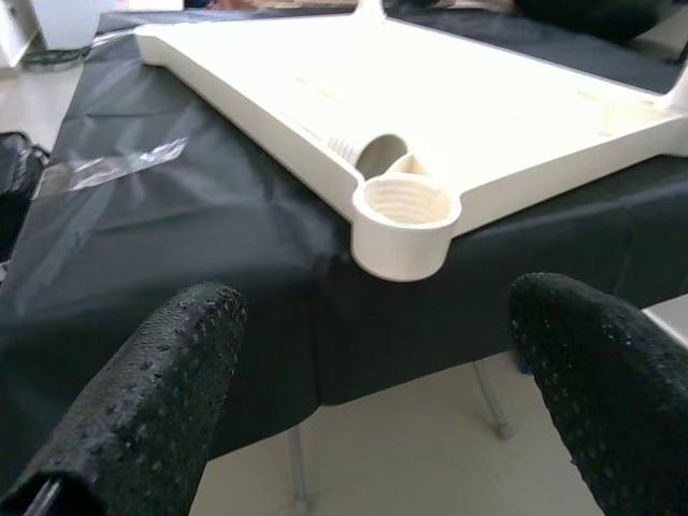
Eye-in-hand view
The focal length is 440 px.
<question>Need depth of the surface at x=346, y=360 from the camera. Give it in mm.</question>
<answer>About 288 mm</answer>
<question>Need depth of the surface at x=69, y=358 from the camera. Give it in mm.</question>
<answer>About 225 mm</answer>
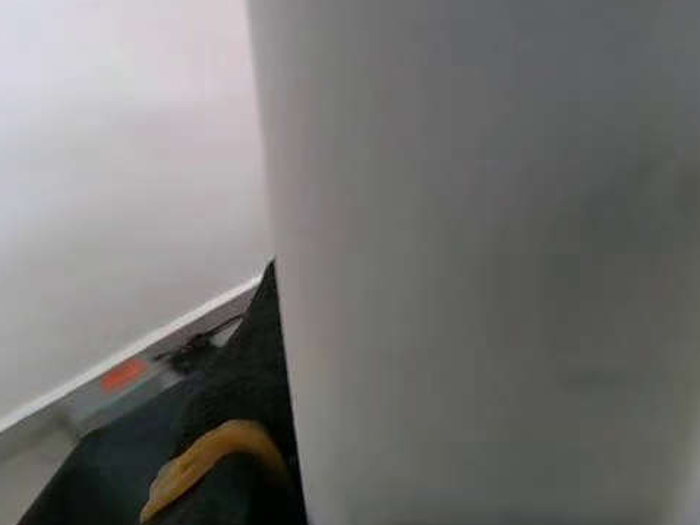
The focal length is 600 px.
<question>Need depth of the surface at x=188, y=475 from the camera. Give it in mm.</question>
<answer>About 72 mm</answer>
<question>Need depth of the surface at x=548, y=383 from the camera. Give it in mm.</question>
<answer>About 57 mm</answer>
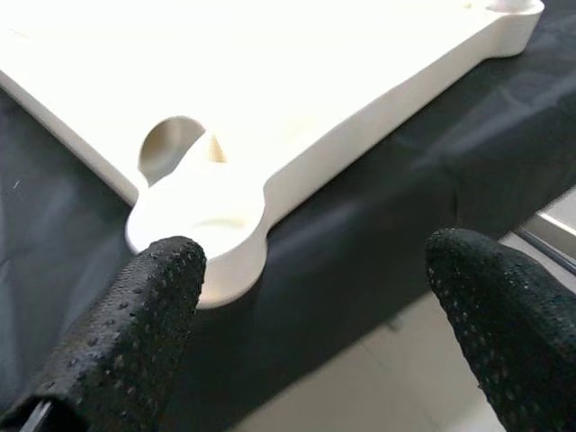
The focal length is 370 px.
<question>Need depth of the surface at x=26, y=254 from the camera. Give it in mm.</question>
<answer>About 212 mm</answer>
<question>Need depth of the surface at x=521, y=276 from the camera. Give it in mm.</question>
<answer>About 70 mm</answer>
